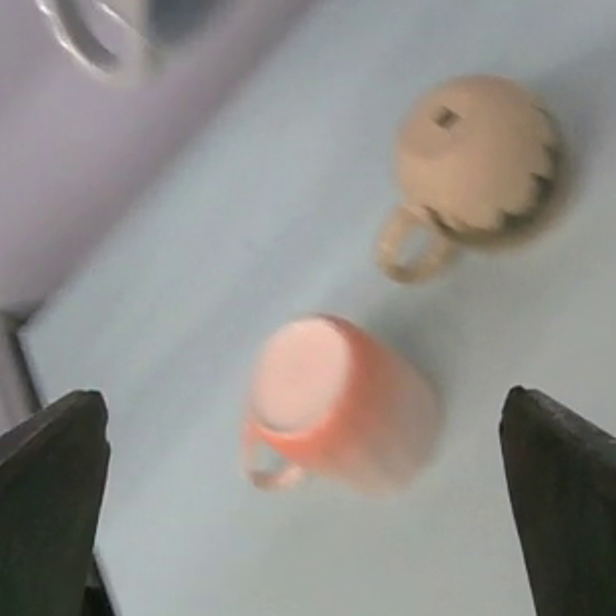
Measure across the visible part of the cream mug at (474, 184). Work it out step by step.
Actual size ~ 9.8 cm
Edges: (395, 169), (557, 200)
Size in the image = sqrt((557 - 395)**2 + (200 - 169)**2) = 165 px
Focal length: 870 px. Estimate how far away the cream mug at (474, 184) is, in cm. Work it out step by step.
Depth = focal length * actual size / size in the image = 870 * 9.8 / 165 = 51.7 cm
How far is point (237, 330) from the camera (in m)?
0.665
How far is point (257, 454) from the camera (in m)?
0.593
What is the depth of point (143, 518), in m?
0.635
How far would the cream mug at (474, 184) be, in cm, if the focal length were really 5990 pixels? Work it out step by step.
Depth = focal length * actual size / size in the image = 5990 * 9.8 / 165 = 355.8 cm
